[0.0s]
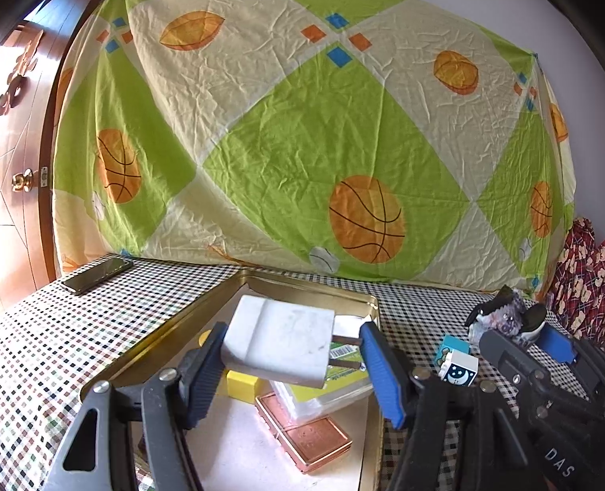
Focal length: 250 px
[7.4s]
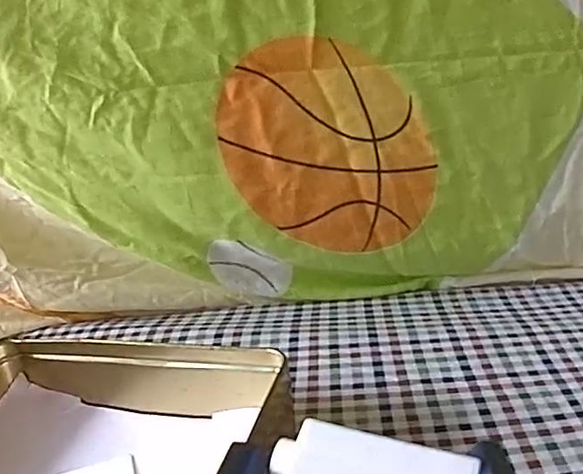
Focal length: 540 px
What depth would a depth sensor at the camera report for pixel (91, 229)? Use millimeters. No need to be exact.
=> In camera coordinates, pixel (91, 229) has a depth of 400 mm.
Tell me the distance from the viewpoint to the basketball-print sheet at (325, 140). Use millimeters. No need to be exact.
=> Measured from the camera, the basketball-print sheet at (325, 140) is 372 mm away.
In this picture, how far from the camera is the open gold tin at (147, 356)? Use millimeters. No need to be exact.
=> The z-distance from the camera to the open gold tin at (147, 356) is 285 mm.
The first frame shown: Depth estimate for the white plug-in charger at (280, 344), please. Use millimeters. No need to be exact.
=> Relative to the camera, the white plug-in charger at (280, 344) sits at a depth of 97 mm.
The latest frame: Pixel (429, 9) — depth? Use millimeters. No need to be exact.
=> Seen from the camera, pixel (429, 9) lies at a depth of 349 mm.
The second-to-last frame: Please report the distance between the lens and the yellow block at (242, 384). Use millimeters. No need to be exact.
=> In camera coordinates, the yellow block at (242, 384) has a depth of 165 mm.
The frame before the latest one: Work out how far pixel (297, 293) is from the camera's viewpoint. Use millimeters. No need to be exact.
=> Pixel (297, 293) appears at a camera distance of 334 mm.
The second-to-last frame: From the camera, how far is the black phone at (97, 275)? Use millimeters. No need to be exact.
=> The range from the camera to the black phone at (97, 275) is 329 mm.
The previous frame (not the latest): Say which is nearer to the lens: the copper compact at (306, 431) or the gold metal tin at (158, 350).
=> In the depth comparison of the copper compact at (306, 431) and the gold metal tin at (158, 350), the closer one is the copper compact.
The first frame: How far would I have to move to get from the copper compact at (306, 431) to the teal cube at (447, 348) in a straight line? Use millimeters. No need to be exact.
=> The distance separating the copper compact at (306, 431) and the teal cube at (447, 348) is roughly 201 mm.
